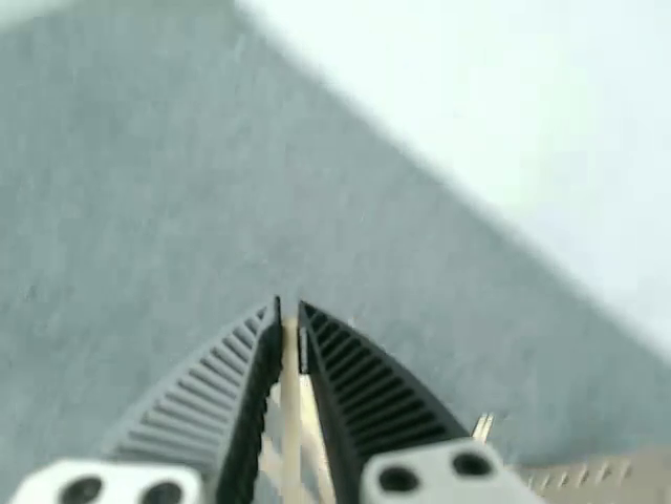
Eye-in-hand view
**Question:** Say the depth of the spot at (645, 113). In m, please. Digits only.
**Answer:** 0.363

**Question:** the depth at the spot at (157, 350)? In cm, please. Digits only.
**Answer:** 33.3

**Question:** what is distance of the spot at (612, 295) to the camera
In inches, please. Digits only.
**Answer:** 18.8

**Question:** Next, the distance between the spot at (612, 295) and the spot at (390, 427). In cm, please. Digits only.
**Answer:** 47.6

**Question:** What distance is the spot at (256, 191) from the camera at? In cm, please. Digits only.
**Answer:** 42.1

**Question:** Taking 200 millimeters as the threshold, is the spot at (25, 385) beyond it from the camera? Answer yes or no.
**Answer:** Yes

